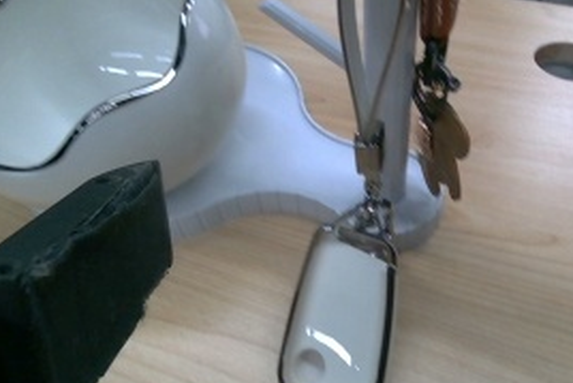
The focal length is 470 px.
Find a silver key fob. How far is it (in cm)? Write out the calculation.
Position in the image: (341, 315)
Edges: (294, 301), (392, 321)
Size in the image = sqrt((392 - 294)^2 + (321 - 301)^2) = 100 px
True size ≈ 3.9 cm
Depth = focal length * true size / size in the image = 470 * 3.9 / 100 = 18.3 cm
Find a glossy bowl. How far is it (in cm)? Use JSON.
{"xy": [86, 73], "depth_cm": 25.3}
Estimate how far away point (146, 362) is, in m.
0.188
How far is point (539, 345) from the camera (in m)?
0.189
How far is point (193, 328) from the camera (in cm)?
19.8
